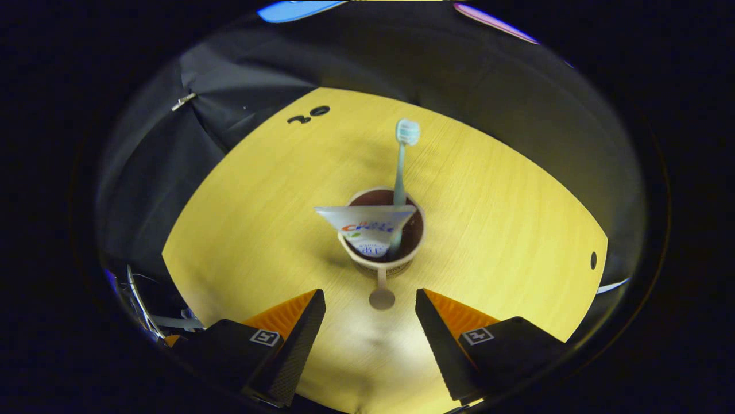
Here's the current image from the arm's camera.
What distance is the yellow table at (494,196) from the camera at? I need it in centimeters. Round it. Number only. 28
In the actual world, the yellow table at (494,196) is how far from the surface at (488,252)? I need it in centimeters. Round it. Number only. 12
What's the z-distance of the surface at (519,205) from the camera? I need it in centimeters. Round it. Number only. 26
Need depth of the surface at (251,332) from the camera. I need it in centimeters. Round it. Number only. 6
